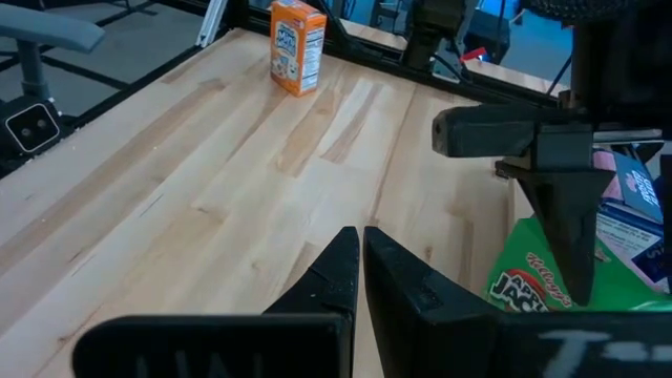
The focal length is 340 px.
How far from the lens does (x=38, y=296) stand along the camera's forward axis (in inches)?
11.07

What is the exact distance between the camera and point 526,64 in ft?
8.74

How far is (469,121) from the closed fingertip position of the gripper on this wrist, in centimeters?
7.0

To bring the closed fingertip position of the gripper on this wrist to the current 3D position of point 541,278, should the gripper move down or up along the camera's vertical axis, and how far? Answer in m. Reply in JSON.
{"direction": "down", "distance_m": 0.042}

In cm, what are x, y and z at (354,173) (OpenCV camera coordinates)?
(2.5, -1.7, 44.0)

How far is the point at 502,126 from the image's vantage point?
138mm

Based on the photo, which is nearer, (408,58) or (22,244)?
(22,244)

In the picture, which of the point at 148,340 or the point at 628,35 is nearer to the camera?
the point at 148,340

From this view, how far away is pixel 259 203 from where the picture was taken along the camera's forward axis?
38.4 cm

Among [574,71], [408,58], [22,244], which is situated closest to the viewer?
[574,71]

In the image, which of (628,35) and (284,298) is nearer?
(284,298)

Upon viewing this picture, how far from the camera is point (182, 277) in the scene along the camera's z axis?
1.023 ft

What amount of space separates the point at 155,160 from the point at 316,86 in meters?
0.28

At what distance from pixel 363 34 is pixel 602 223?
24.60 inches

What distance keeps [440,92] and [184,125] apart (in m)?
0.44

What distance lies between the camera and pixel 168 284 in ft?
1.00

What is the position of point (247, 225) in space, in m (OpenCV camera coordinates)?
(-0.092, 0.040, 0.361)

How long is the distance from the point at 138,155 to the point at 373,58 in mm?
432

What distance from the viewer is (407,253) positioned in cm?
8.5

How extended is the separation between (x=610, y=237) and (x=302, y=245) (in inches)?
9.97

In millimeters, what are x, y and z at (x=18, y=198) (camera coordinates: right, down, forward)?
(-320, 12, 342)

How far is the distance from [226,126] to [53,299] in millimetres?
270

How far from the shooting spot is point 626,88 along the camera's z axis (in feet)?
0.47

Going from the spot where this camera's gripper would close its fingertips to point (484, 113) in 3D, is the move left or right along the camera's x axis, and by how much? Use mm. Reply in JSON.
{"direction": "right", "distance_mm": 52}

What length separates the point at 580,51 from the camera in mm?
153

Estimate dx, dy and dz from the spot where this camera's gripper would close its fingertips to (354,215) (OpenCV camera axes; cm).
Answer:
(1.2, 1.4, 28.3)

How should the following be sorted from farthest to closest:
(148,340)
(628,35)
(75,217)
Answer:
1. (75,217)
2. (628,35)
3. (148,340)
